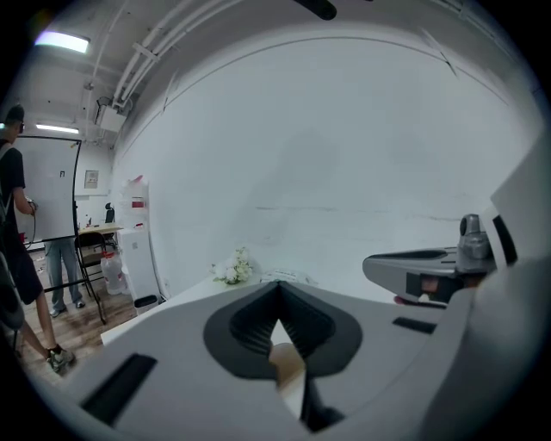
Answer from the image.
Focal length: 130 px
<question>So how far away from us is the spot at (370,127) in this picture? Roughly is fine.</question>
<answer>38 cm</answer>
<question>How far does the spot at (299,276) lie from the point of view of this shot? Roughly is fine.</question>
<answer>49 cm</answer>
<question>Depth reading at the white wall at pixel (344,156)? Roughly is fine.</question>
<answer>43 cm</answer>
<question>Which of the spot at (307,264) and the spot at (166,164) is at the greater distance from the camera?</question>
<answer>the spot at (166,164)</answer>
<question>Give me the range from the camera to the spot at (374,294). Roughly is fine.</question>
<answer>42 cm</answer>
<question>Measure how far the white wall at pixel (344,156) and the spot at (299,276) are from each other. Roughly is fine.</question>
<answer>50 cm</answer>
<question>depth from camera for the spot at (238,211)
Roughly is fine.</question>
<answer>61 cm</answer>
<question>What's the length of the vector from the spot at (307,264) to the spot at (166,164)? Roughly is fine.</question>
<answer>127 cm</answer>
